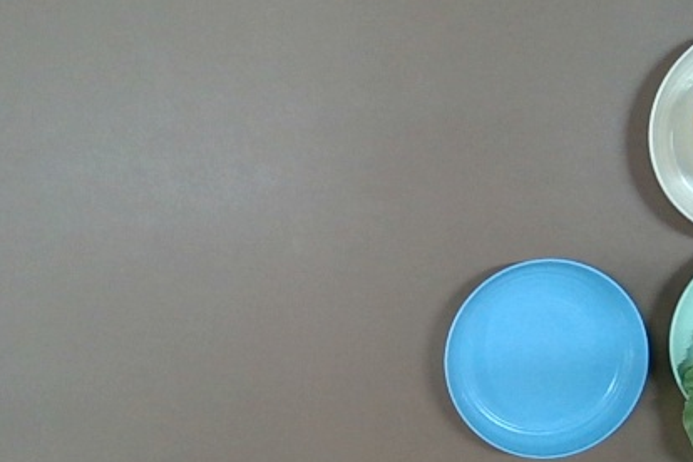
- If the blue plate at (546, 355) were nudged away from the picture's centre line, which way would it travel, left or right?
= right
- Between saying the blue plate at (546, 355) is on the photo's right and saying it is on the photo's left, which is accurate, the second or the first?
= the first
